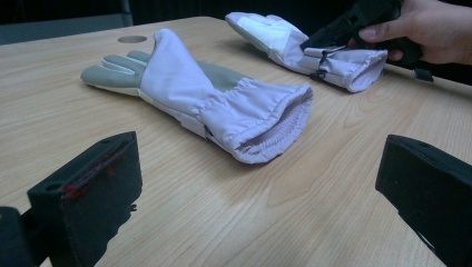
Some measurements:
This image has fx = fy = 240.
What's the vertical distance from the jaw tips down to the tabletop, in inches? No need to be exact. 2 inches
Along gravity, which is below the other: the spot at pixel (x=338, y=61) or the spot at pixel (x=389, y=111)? The spot at pixel (x=389, y=111)
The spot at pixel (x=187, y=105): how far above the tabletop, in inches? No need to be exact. 1 inch
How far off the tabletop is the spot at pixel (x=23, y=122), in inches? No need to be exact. 0 inches
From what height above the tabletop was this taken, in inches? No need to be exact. 5 inches
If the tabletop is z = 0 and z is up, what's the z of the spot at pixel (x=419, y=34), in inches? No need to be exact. 3 inches
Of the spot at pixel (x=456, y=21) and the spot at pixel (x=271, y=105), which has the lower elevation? The spot at pixel (x=271, y=105)
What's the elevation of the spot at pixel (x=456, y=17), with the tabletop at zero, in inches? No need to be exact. 4 inches
